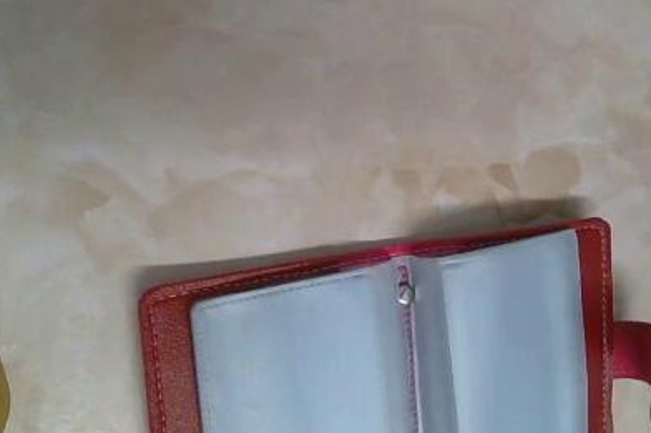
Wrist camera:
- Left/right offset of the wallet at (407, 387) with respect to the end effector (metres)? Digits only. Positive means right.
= 0.024
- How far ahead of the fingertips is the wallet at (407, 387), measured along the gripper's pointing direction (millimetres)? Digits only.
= 76
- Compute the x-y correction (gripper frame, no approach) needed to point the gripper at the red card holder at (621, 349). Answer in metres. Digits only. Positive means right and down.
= 0.103, 0.094
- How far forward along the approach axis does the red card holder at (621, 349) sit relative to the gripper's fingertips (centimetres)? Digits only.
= 10.4
